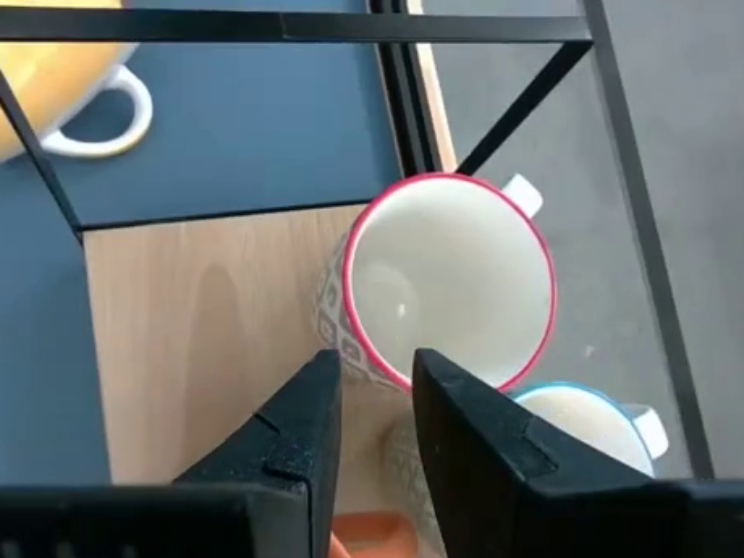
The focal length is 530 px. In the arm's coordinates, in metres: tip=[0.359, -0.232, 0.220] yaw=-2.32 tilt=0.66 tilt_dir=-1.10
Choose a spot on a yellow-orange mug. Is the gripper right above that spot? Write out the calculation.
Yellow-orange mug: pixel (59, 73)
Spot straight below the gripper: (264, 411)
Gap right in the image ≈ -0.115 m
Gap up in the image ≈ 0.156 m
Image right, in the arm's axes = (cos(yaw), sin(yaw)) = (cos(-2.32), sin(-2.32)) = (-0.681, -0.732)
Image up, in the arm's axes = (-sin(yaw), cos(yaw)) = (0.732, -0.681)
Move = gap right × image right + gap up × image up = -0.115 × (-0.681, -0.732) + 0.156 × (0.732, -0.681) = (0.193, -0.022) m
Target = tip + move = (0.359, -0.232) + (0.193, -0.022) = (0.552, -0.254) m
Distance to move = √(0.193² + (-0.022)²) = 0.194 m
Lined up (within 0.02 m)? 0.194 ≥ 0.02, so no
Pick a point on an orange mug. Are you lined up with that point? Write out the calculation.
Orange mug: pixel (379, 534)
Spot straight below the gripper: (264, 411)
Gap right in the image ≈ 0.031 m
Gap up in the image ≈ -0.048 m
Image right, in the arm's axes = (cos(yaw), sin(yaw)) = (cos(-2.32), sin(-2.32)) = (-0.681, -0.732)
Image up, in the arm's axes = (-sin(yaw), cos(yaw)) = (0.732, -0.681)
Move = gap right × image right + gap up × image up = 0.031 × (-0.681, -0.732) + (-0.048) × (0.732, -0.681) = (-0.056, 0.010) m
Target = tip + move = (0.359, -0.232) + (-0.056, 0.010) = (0.303, -0.222) m
Distance to move = √((-0.056)² + 0.010²) = 0.057 m
Lined up (within 0.02 m)? 0.057 ≥ 0.02, so no
